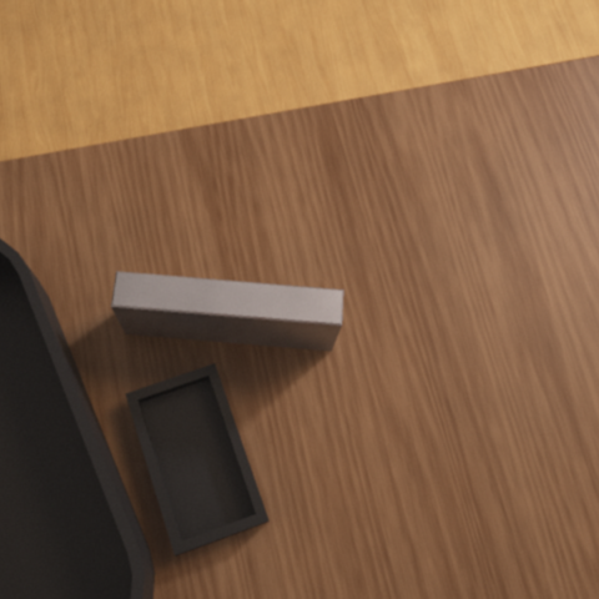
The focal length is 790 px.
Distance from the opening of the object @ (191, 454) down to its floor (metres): 0.008
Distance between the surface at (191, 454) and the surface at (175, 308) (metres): 0.075
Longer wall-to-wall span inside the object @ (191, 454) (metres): 0.070
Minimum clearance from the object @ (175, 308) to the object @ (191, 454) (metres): 0.014
